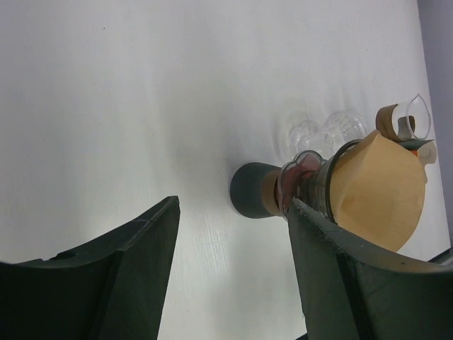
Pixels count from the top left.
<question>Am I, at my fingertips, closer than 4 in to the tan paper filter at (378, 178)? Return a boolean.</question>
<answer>false</answer>
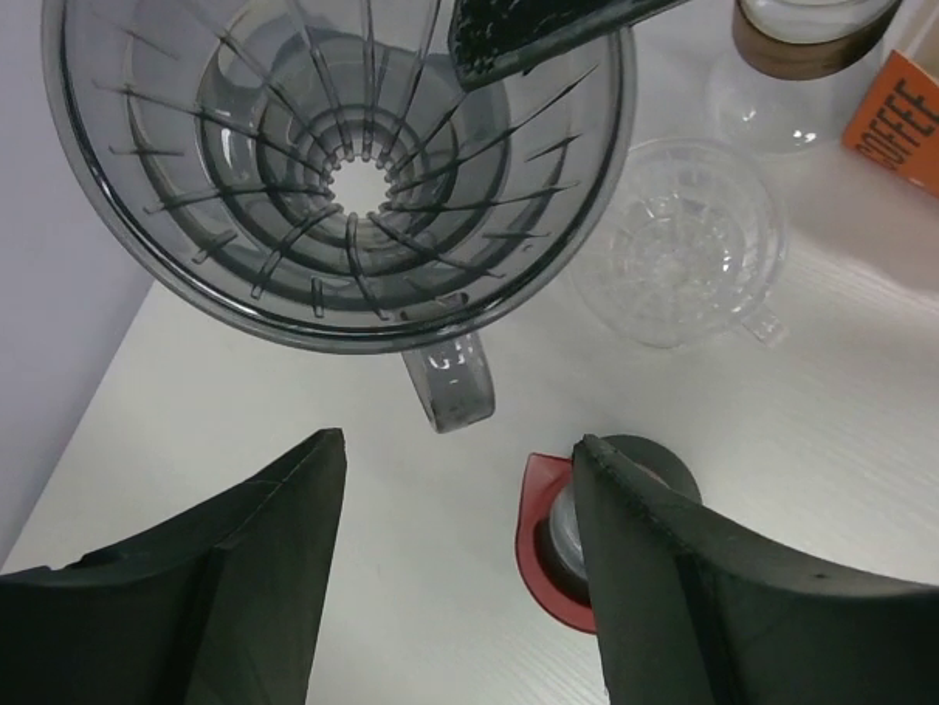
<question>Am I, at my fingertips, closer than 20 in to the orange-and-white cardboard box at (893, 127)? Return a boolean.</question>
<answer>true</answer>
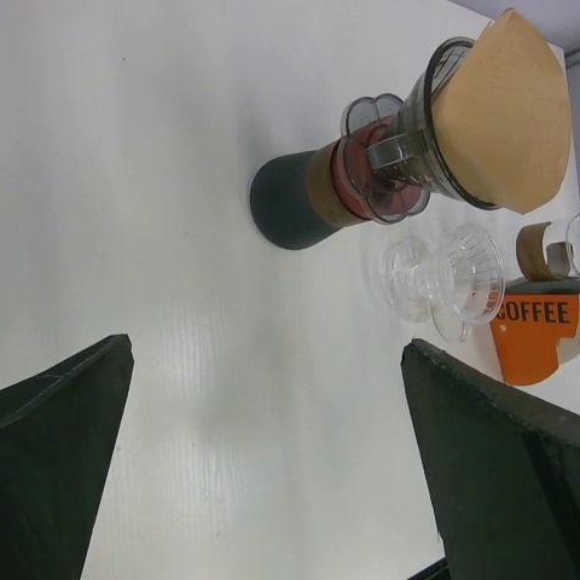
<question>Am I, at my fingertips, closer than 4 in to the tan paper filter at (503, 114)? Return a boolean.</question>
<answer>false</answer>
